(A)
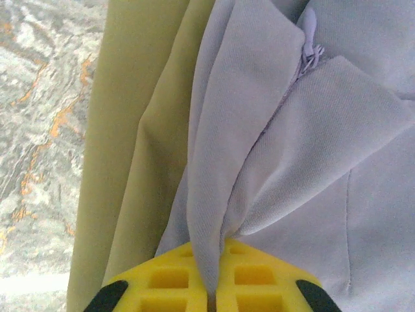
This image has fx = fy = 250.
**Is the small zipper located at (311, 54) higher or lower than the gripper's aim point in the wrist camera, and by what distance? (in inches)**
2.6 in up

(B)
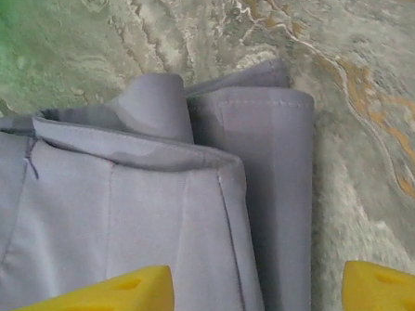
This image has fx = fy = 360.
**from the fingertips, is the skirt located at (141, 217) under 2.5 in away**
No

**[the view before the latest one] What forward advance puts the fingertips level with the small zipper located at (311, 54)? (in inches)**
1.2 in

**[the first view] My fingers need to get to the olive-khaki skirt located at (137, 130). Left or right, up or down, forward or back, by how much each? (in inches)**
1.2 in left, 1.5 in up, 1.1 in forward

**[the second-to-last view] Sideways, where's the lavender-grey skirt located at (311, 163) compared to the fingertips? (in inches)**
1.5 in right

